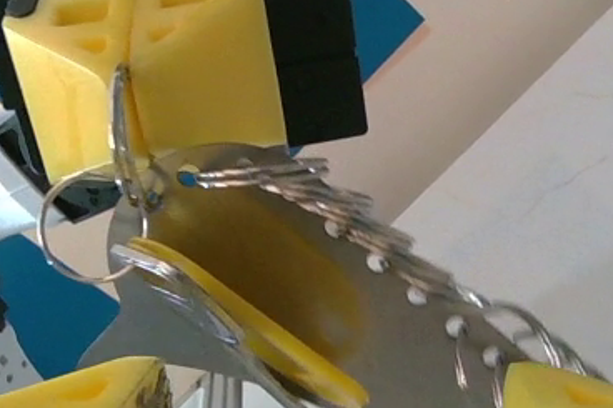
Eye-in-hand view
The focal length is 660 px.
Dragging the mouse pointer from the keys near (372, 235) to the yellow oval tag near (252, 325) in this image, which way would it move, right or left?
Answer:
left
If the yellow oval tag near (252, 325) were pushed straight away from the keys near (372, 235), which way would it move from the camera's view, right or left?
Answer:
left
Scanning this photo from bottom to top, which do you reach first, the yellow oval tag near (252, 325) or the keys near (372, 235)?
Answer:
the yellow oval tag
